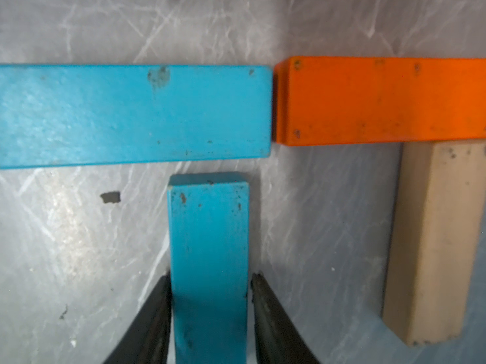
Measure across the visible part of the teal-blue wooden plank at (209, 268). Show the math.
Real size ≈ 2.9 cm
Edge pixels: (170, 268), (248, 268)
Size in the image = 248 - 170 = 78 px
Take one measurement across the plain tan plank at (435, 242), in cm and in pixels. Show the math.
Real size ≈ 8.7 cm
Edge pixels: (422, 344), (449, 141)
Size in the image = sqrt((449 - 422)^2 + (344 - 141)^2) = 205 px
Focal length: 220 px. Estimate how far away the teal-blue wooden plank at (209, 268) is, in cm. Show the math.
Depth = focal length * real size / size in the image = 220 * 2.9 / 78 = 8.2 cm
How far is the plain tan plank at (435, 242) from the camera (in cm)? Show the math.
Depth = focal length * real size / size in the image = 220 * 8.7 / 205 = 9.3 cm
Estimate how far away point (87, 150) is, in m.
0.071
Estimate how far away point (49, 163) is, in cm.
7.0
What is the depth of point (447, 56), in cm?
9.8
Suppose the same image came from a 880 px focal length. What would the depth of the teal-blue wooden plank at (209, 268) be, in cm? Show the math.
Depth = focal length * real size / size in the image = 880 * 2.9 / 78 = 32.7 cm
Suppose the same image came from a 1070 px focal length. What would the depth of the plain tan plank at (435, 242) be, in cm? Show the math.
Depth = focal length * real size / size in the image = 1070 * 8.7 / 205 = 45.4 cm
